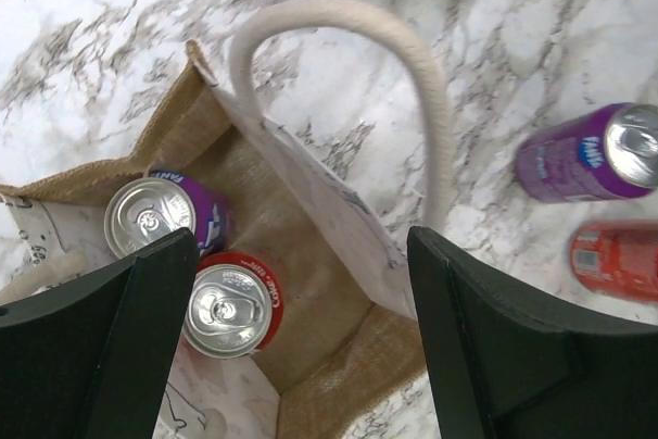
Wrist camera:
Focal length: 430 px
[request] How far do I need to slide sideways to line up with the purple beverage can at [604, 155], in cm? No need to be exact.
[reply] right by 19 centimeters
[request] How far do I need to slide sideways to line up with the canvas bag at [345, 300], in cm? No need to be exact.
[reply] right by 3 centimeters
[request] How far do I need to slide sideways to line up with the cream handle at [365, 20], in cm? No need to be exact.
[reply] right by 2 centimeters
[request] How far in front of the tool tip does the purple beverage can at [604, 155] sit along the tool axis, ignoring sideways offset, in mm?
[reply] roughly 102 millimeters
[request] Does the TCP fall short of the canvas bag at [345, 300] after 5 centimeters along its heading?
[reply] yes
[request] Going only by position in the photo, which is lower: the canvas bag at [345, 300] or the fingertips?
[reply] the canvas bag at [345, 300]
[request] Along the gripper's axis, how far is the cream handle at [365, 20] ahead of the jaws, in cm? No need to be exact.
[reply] roughly 4 centimeters
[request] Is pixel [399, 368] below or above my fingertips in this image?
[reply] below
